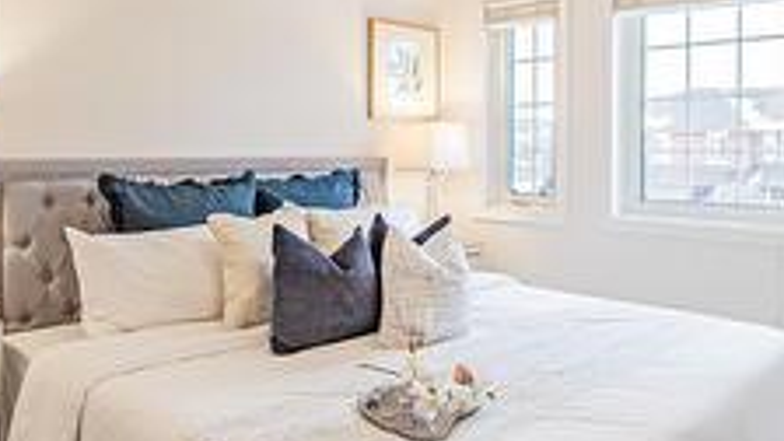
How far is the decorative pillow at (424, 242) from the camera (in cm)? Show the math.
Edge pixels: (379, 246), (467, 258)
True size ≈ 31.1 cm
Size in pixels = sqrt((467 - 379)^2 + (258 - 246)^2) = 89 px
Focal length ≈ 770 px
Depth = focal length * true size / size in pixels = 770 * 31.1 / 89 = 269.1 cm
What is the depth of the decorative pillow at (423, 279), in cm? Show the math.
Edge pixels: (400, 228), (400, 346)
True size ≈ 37.9 cm
Size in pixels = 346 - 228 = 118 px
Depth = focal length * true size / size in pixels = 770 * 37.9 / 118 = 247.3 cm
